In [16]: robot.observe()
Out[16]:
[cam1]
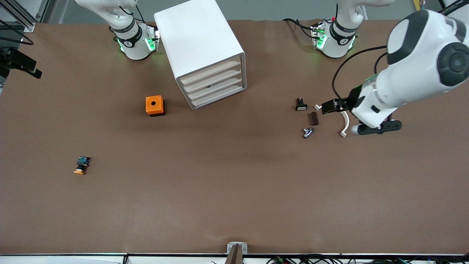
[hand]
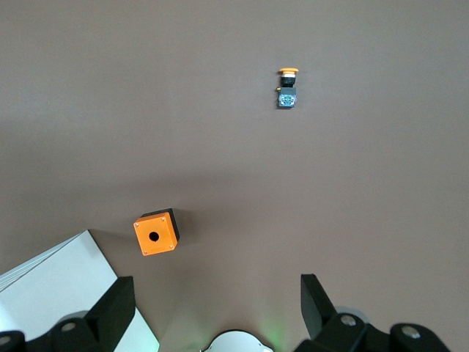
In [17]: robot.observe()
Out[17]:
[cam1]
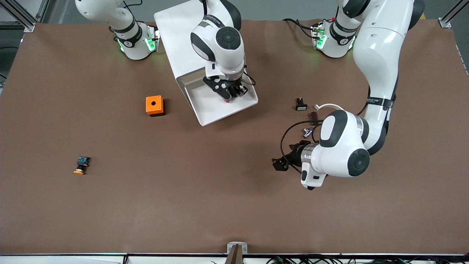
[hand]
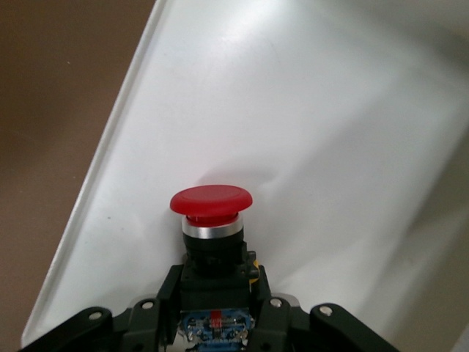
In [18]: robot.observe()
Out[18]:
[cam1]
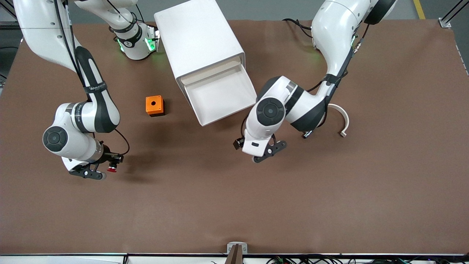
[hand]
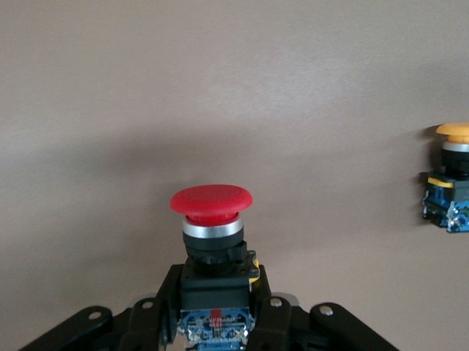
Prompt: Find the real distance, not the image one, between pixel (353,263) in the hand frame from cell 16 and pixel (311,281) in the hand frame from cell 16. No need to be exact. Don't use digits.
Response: sixty-two centimetres

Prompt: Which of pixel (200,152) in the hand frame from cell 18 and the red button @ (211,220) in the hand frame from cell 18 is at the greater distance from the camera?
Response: pixel (200,152) in the hand frame from cell 18

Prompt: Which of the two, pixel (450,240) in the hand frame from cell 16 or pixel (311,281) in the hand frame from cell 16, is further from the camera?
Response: pixel (450,240) in the hand frame from cell 16

